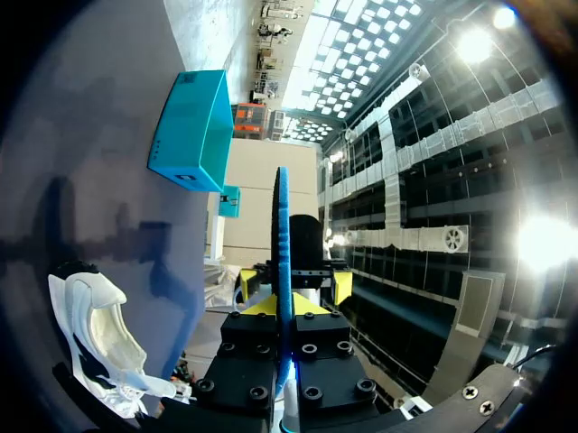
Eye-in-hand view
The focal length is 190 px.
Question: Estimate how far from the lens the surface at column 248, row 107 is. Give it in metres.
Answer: 3.9 m

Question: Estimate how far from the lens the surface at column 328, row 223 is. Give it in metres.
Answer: 7.6 m

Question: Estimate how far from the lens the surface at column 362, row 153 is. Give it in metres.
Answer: 6.1 m

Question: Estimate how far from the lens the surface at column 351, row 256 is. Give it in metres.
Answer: 6.4 m

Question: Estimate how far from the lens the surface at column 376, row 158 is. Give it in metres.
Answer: 5.5 m

